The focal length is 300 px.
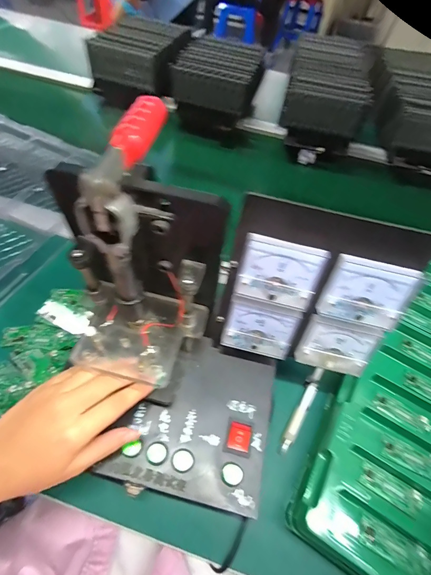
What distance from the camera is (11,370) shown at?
338 millimetres

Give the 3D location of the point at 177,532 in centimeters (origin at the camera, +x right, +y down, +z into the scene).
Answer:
(-3.7, 23.8, 28.8)

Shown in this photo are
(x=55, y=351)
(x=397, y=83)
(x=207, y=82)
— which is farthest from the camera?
(x=397, y=83)

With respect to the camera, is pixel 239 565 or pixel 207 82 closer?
pixel 239 565

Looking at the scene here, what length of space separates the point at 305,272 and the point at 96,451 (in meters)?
0.227

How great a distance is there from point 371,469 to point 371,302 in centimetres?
17.1

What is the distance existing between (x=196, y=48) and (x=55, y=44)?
0.768 metres

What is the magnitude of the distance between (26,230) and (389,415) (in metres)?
0.552

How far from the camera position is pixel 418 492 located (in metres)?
0.280

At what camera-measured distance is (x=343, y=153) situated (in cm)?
63.4

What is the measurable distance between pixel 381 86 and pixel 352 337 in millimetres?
715

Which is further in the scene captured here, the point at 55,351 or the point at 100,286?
the point at 55,351

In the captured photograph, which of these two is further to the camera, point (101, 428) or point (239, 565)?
point (239, 565)

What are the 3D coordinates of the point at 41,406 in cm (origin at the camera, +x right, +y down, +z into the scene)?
(-13.9, 9.5, 23.6)

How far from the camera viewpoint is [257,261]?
252 mm

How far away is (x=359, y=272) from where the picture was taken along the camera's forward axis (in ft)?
0.773

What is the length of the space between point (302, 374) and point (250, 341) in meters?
0.117

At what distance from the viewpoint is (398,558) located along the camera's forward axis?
0.252 m

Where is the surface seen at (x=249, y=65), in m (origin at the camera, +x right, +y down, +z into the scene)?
(0.073, -0.480, 0.640)

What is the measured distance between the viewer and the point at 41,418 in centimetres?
23.1

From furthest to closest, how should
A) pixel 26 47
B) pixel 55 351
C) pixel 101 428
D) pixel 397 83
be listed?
pixel 26 47 > pixel 397 83 > pixel 55 351 > pixel 101 428

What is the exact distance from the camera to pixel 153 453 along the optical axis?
10.54 inches

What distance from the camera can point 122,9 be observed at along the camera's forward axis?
91.3 cm
